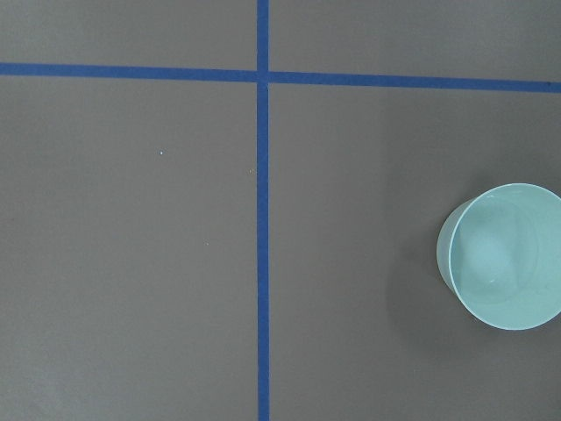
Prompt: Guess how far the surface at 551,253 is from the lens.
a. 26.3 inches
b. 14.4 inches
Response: b.

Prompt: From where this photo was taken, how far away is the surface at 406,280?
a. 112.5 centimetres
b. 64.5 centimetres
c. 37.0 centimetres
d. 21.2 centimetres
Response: c.

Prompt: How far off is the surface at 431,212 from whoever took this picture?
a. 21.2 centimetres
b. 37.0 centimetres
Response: b.

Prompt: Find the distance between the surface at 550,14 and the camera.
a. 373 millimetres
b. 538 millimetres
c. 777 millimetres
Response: a.

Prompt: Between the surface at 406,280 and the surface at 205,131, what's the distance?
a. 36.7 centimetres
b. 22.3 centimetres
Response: b.

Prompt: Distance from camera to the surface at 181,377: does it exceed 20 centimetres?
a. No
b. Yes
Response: b.

